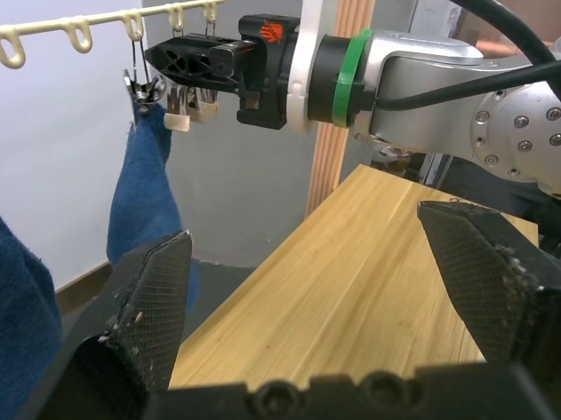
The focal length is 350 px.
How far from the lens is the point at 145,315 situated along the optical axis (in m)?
0.070

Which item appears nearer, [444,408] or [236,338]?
[444,408]

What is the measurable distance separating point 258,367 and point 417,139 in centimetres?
22.2

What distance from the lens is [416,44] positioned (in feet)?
0.558

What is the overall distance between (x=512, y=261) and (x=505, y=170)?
137 mm

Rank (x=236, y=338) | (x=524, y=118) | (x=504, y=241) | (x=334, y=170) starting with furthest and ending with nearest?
(x=334, y=170) > (x=236, y=338) > (x=524, y=118) > (x=504, y=241)

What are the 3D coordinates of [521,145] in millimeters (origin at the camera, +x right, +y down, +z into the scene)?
(115, -31, 165)

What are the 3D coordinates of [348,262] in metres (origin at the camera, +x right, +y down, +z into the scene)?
(0.076, 0.059, 0.395)

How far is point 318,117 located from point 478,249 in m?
0.134

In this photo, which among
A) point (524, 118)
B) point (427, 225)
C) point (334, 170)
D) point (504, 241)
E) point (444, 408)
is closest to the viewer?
point (444, 408)

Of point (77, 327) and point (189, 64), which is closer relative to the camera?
point (77, 327)

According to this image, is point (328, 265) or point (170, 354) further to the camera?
point (328, 265)

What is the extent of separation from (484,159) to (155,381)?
7.20 inches

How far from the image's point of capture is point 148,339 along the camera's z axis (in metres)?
0.070

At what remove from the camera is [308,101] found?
0.186m

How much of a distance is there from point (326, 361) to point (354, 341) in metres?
0.034

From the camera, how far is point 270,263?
39.8 cm

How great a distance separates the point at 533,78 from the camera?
5.30 inches

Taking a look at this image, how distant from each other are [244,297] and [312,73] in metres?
0.245

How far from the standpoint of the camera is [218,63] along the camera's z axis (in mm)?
172

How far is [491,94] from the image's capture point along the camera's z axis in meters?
0.164

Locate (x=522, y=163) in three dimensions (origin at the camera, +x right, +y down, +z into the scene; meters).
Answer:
(0.120, -0.023, 0.171)

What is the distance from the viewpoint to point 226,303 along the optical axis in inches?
13.74
